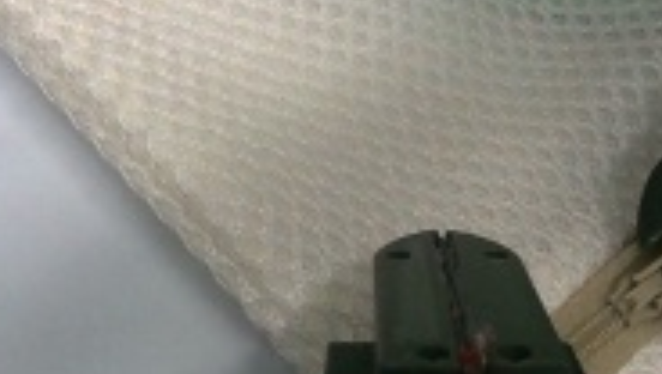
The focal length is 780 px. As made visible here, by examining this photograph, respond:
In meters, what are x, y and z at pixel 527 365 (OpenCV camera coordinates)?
(0.019, 0.017, 0.072)

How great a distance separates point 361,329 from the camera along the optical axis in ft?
0.359

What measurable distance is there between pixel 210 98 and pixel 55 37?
25mm

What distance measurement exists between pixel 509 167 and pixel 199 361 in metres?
0.058

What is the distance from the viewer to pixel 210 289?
114mm

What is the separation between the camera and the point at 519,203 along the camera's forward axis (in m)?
0.124

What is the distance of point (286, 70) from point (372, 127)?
17 millimetres

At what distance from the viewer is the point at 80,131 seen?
12.2cm

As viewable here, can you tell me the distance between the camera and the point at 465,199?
0.405ft

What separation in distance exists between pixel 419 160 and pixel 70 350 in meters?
0.060

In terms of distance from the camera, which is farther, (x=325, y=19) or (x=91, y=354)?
(x=325, y=19)

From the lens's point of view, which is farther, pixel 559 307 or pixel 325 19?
pixel 325 19

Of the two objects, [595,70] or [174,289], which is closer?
[174,289]

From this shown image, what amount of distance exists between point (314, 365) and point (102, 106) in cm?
5.1

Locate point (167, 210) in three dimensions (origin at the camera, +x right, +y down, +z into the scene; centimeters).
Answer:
(-2.4, 0.4, 11.6)

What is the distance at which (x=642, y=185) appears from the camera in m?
0.125

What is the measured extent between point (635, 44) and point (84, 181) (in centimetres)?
9.6

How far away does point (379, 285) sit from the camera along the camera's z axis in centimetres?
8.9

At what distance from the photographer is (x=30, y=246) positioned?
11.4 cm

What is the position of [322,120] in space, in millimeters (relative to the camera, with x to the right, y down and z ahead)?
(-1, -10, 127)

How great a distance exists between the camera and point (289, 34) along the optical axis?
0.134m
